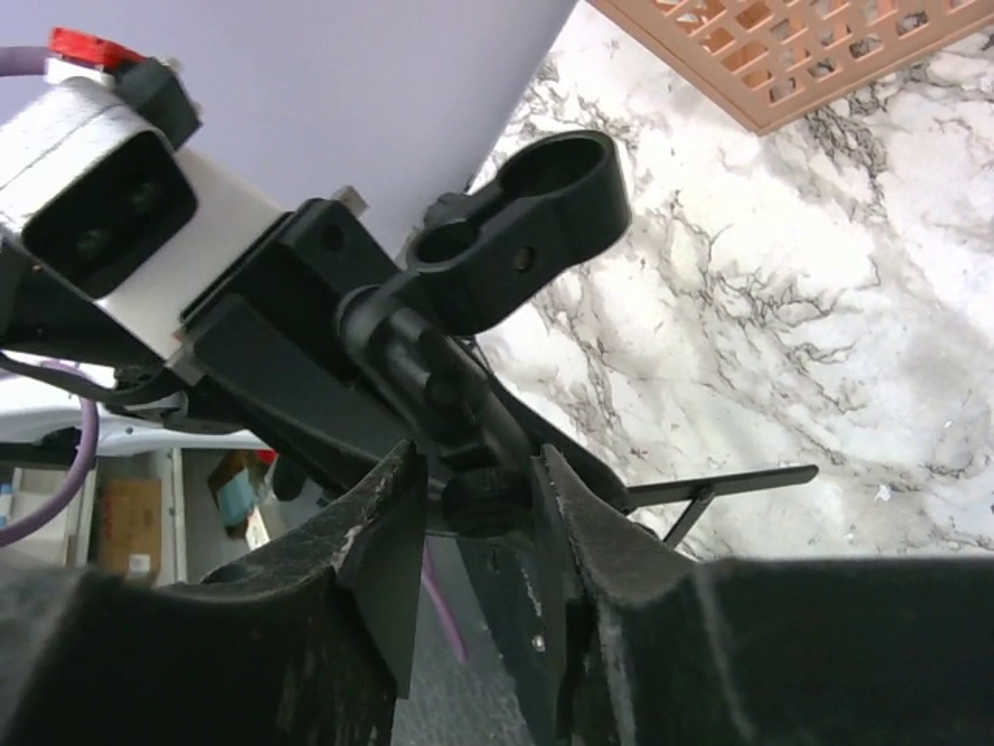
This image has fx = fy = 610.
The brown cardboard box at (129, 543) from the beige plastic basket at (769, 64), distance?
About 256.8 cm, straight-line.
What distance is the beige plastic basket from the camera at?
Approximately 32.8 cm.
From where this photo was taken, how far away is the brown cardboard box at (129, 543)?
Close to 223.7 cm.
